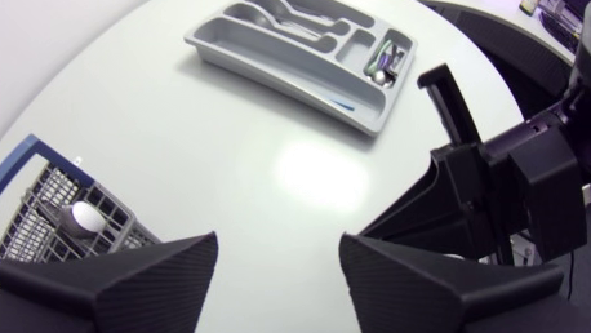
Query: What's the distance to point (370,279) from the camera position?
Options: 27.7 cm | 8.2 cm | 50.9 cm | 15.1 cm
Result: 8.2 cm
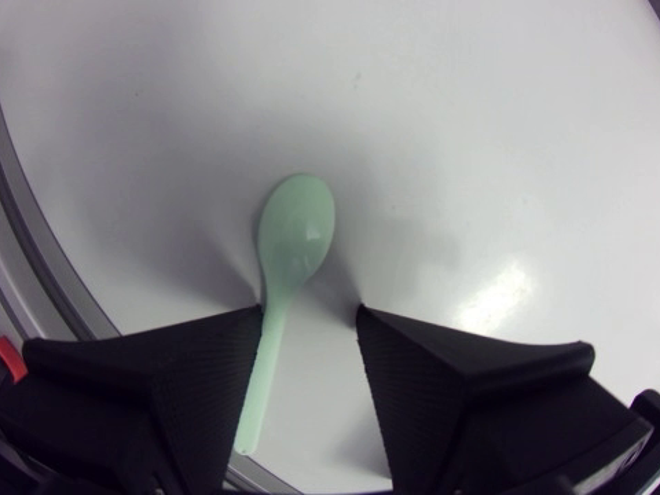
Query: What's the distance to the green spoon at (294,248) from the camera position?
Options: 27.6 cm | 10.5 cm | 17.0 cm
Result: 10.5 cm
